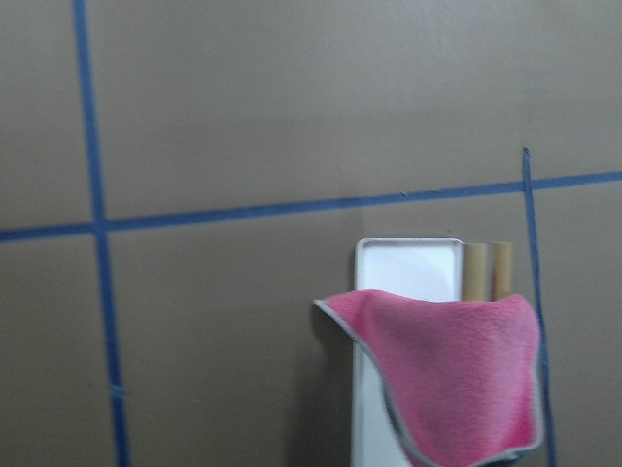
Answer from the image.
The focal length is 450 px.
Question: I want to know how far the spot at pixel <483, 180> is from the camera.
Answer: 448 millimetres from the camera.

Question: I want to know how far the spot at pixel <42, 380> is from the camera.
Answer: 354 millimetres from the camera.

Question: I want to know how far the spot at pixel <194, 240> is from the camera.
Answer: 383 millimetres from the camera.

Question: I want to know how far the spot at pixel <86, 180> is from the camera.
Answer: 365 millimetres from the camera.

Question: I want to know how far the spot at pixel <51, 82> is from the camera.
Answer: 360 millimetres from the camera.

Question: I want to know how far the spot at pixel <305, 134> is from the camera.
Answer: 407 millimetres from the camera.

